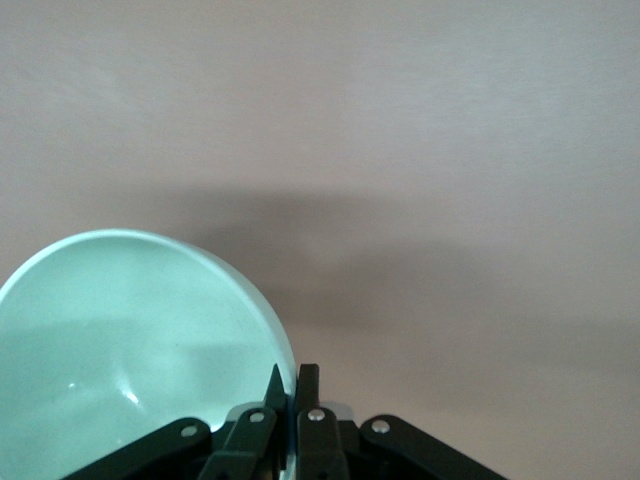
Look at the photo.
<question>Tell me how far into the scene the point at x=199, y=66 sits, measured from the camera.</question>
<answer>0.290 m</answer>
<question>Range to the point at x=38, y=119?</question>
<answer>0.324 m</answer>
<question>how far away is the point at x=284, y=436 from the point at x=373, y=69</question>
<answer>0.238 m</answer>
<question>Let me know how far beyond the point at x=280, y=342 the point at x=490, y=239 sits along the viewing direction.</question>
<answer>0.141 m</answer>
